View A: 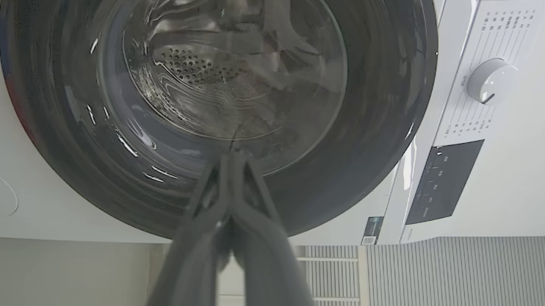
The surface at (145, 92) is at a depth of 49.5 centimetres.
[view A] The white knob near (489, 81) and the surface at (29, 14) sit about 53.6 centimetres from each other.
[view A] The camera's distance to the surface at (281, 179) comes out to 50.8 centimetres.
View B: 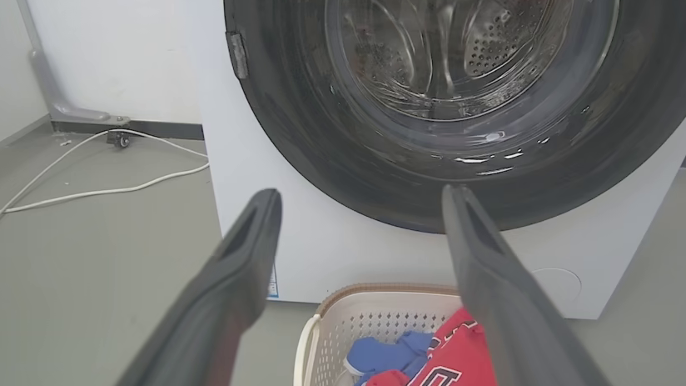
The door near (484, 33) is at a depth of 46.3 centimetres.
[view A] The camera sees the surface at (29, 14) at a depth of 35.1 centimetres.
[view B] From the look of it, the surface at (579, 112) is 43.1 centimetres from the camera.
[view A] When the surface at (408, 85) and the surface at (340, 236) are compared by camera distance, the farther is the surface at (340, 236).
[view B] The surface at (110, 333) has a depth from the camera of 69.0 centimetres.
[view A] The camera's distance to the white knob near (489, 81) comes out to 45.3 centimetres.
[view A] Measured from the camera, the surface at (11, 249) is 72.3 centimetres away.
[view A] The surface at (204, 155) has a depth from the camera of 54.5 centimetres.
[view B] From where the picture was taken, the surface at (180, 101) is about 117.3 centimetres away.
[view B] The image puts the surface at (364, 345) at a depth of 56.6 centimetres.
